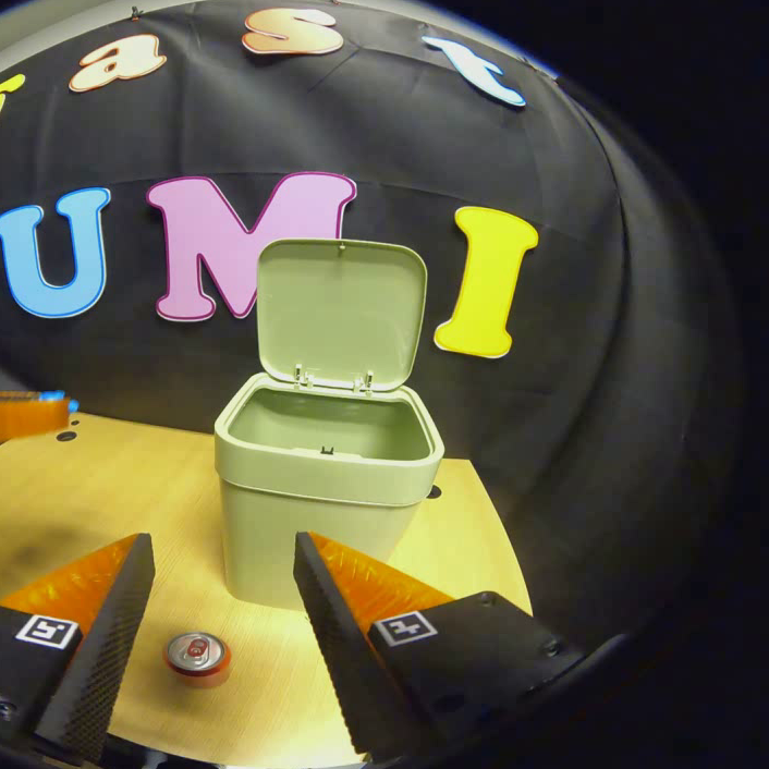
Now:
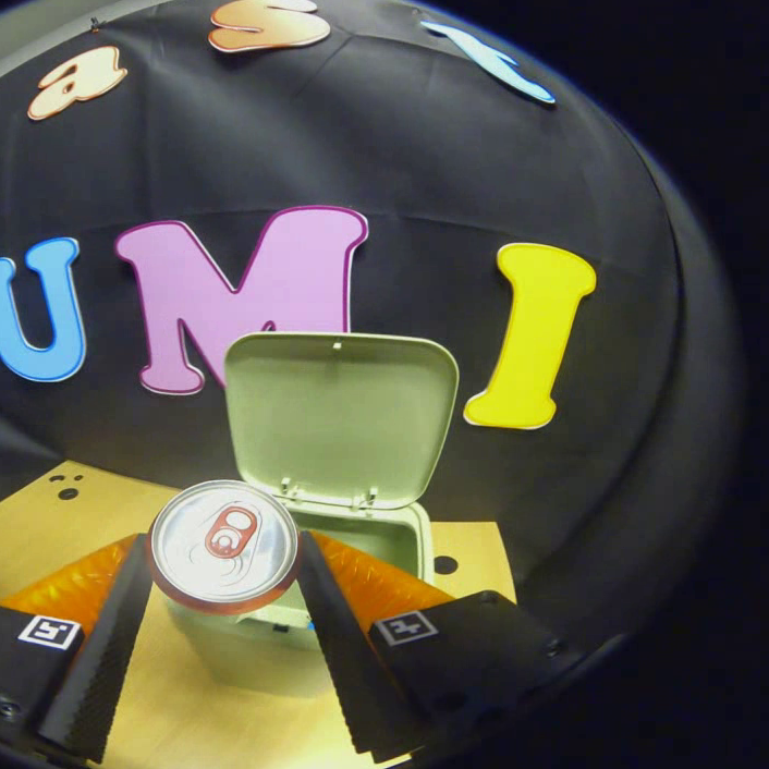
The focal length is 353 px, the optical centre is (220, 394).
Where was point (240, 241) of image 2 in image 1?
[254, 195]
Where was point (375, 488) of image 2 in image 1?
[371, 371]
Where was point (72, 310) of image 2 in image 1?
[97, 249]
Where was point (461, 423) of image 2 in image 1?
[431, 345]
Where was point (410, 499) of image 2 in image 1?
[400, 381]
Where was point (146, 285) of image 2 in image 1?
[172, 227]
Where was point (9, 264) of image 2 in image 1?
[37, 210]
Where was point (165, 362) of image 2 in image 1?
[181, 291]
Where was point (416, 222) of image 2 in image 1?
[393, 189]
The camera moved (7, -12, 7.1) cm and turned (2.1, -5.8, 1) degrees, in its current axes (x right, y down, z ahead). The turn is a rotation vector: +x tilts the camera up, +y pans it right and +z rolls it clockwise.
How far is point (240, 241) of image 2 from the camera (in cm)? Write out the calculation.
In image 1: (254, 195)
Lens distortion: too large to triangulate
Estimated depth ~ 39.9 cm
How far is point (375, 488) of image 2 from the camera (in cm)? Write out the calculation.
In image 1: (371, 371)
Lens distortion: too large to triangulate
Estimated depth ~ 29.5 cm
